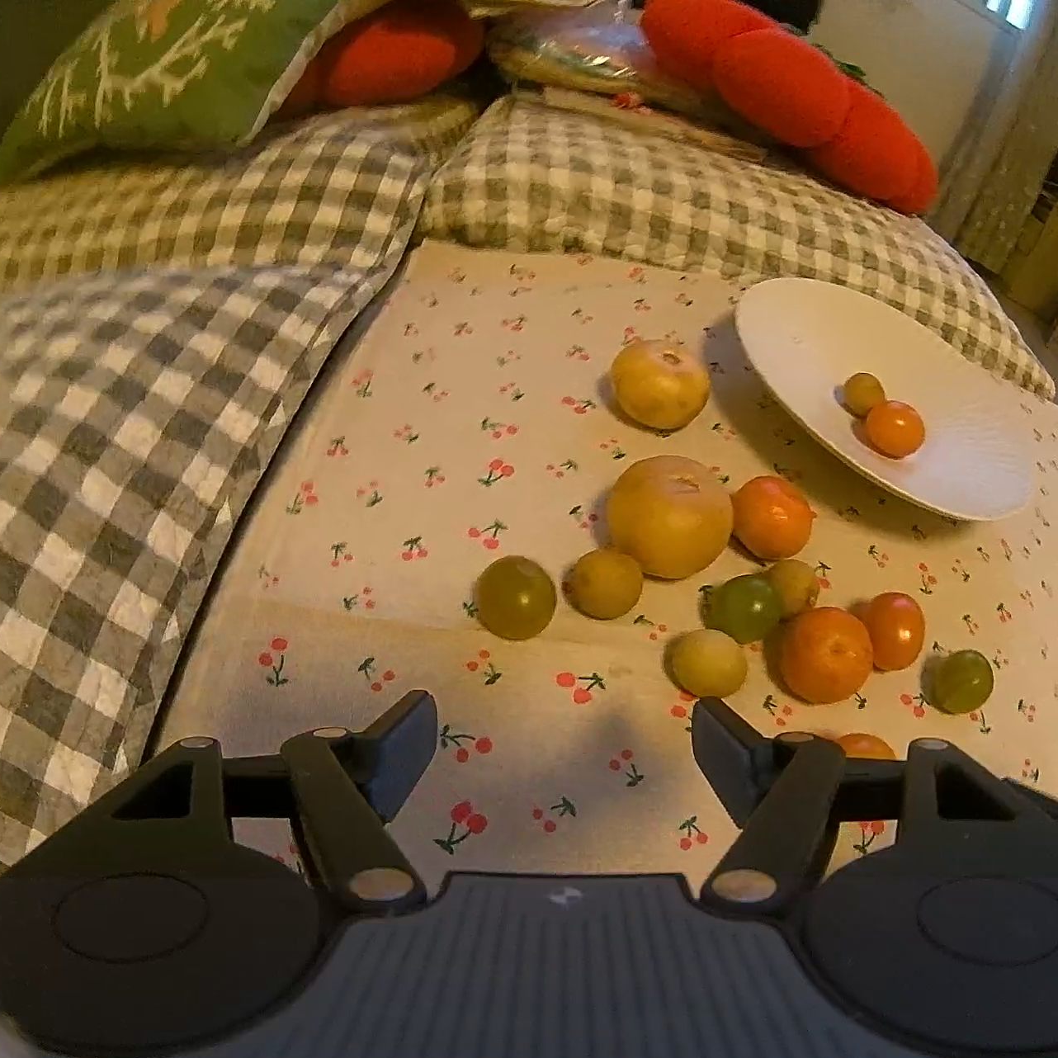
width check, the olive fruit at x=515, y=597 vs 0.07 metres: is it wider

no

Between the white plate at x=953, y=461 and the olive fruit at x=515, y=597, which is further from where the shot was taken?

the white plate

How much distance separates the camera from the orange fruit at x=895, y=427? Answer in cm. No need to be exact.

31 centimetres

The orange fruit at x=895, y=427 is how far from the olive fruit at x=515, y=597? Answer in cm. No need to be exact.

25 centimetres

